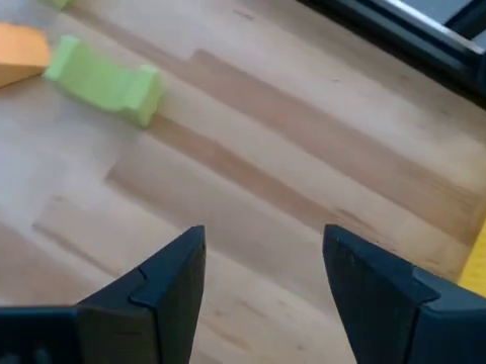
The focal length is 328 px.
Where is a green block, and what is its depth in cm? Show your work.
Pixel: (104, 82)
Edge pixels: (94, 106), (113, 60)
Size in pixels = √((113 - 94)² + (106 - 60)²) = 50 px
Real size ≈ 3.2 cm
Distance = focal length × real size / size in pixels = 328 × 3.2 / 50 = 21.0 cm
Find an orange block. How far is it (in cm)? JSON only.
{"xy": [3, 55], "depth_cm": 19.7}
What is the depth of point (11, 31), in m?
0.205
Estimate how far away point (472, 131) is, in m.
0.239
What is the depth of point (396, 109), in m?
0.239
